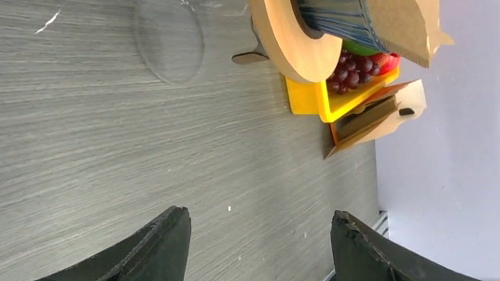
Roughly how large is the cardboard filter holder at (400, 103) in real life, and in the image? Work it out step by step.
Real span ≈ 18.0 cm
Opposite edges: (333, 137), (424, 91)
Span in pixels = sqrt((424 - 333)^2 + (137 - 91)^2) = 102 px
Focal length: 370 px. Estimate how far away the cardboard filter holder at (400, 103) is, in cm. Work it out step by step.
Depth = focal length * real span / span in pixels = 370 * 18.0 / 102 = 65.3 cm
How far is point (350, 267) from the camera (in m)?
0.117
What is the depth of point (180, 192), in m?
0.348
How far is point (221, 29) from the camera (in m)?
0.393
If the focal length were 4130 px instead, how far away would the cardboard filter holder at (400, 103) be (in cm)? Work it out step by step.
Depth = focal length * real span / span in pixels = 4130 * 18.0 / 102 = 728.8 cm
